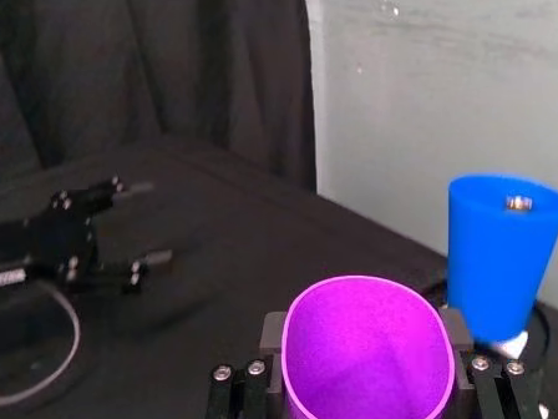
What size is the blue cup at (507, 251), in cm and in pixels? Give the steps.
Physical size ≈ 9.1 cm
Edge pixels: (506, 340), (508, 176)
Size in pixels = √((508 − 506)² + (340 − 176)²) = 164 px
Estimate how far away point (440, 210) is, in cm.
89.9
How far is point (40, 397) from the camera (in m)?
0.379
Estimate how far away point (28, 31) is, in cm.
70.0
